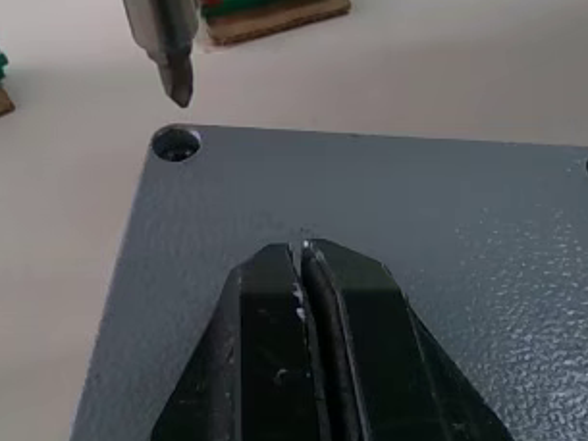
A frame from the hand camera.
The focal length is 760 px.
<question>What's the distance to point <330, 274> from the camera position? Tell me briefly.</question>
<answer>Maybe 9.6 cm.</answer>
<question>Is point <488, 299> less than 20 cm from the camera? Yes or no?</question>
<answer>yes</answer>
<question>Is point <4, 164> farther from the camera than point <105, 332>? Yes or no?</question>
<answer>yes</answer>
